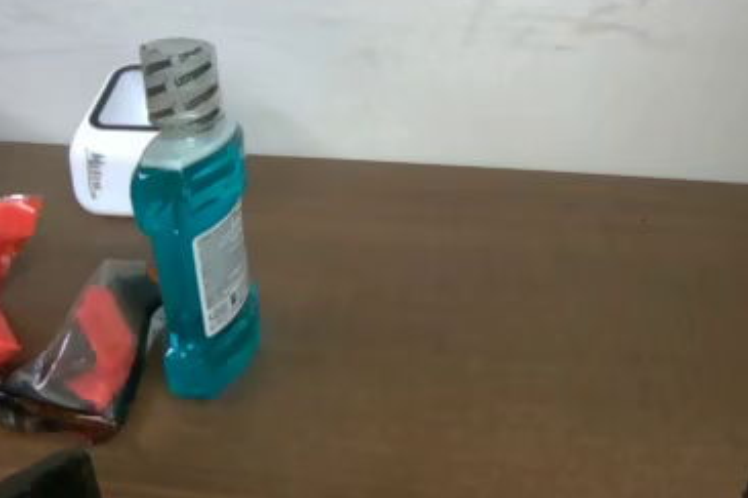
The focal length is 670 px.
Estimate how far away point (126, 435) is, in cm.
32.6
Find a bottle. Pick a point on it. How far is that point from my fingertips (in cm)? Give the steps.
Where the fingertips would meet: pixel (416, 486), depth ≈ 9.5 cm
Bottle: pixel (189, 179), depth ≈ 28.7 cm
Ahead = object depth - fingertip depth = 28.7 - 9.5 = 19.2 cm
Right of the fingertips ≈ -9.9 cm
Down from the fingertips ≈ -6.2 cm
Total distance = √(ahead² + right² + down²) = √(19.2² + (-9.9)² + (-6.2)²) = 22.5 cm
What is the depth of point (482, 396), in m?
0.36
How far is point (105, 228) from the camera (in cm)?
50.6
